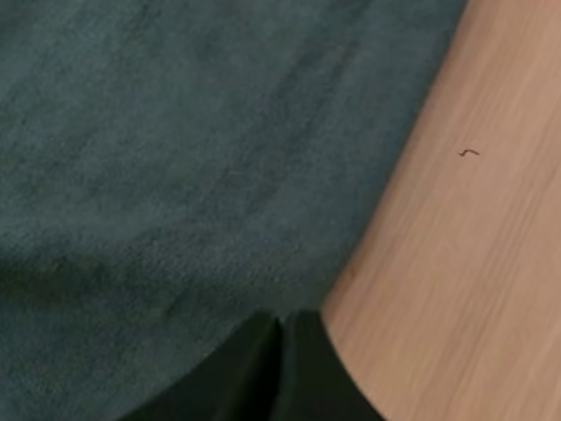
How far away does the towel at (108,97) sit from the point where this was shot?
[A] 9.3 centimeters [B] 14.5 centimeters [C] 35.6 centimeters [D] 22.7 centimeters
C
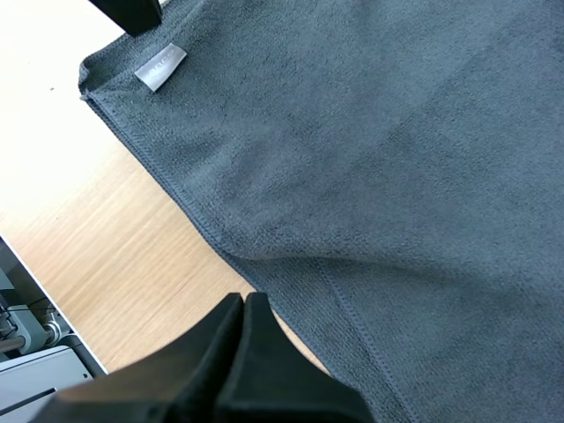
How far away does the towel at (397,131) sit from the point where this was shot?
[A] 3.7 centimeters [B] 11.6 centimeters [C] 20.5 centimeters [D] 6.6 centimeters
C
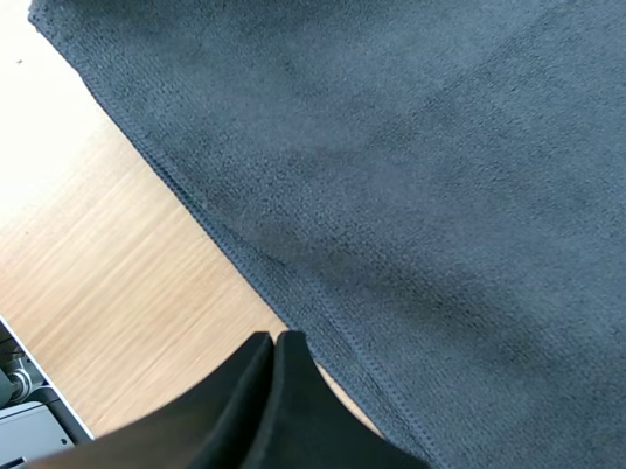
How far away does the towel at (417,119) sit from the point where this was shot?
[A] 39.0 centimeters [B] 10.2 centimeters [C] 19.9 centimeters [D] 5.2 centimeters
C
